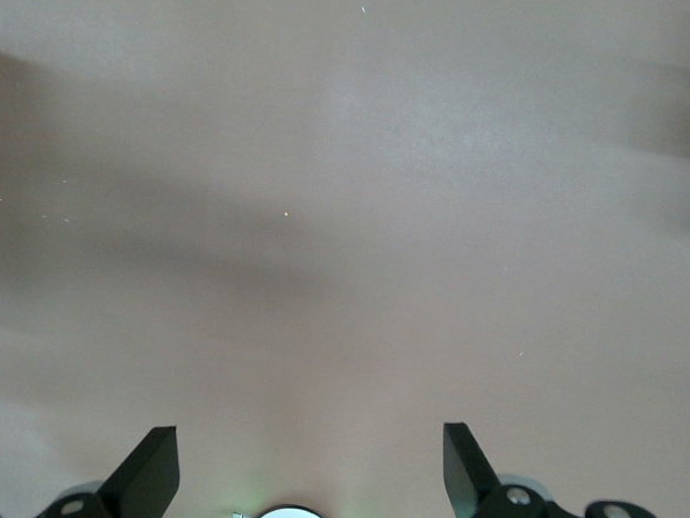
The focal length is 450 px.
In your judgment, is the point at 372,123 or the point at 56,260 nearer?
the point at 372,123

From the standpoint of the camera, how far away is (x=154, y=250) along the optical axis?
25.11 inches

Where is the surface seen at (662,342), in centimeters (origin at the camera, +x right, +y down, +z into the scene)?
(45.1, 11.9, 63.5)

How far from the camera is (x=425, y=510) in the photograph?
0.709m

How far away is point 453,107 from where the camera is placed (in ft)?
1.911

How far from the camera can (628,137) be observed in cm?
58.1

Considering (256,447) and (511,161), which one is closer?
(511,161)

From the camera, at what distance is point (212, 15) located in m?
0.571

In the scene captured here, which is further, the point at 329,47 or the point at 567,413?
the point at 567,413

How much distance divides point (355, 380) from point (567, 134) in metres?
0.444

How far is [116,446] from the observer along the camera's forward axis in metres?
0.709

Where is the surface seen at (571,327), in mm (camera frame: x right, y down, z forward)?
(322, 98, 636)

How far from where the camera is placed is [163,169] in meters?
0.614

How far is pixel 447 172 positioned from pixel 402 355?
0.266m

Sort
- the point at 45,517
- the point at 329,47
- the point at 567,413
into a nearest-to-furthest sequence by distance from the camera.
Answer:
the point at 45,517, the point at 329,47, the point at 567,413

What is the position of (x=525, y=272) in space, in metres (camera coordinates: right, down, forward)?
(0.249, 0.020, 0.623)

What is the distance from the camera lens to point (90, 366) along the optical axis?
2.233 ft

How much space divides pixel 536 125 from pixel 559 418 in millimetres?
425

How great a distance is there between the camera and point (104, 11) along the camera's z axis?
0.575 meters

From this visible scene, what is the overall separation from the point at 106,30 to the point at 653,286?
0.807 m

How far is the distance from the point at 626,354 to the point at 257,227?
1.822 feet

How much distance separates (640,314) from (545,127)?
0.297m

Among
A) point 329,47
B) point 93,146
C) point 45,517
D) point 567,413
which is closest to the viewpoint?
point 45,517
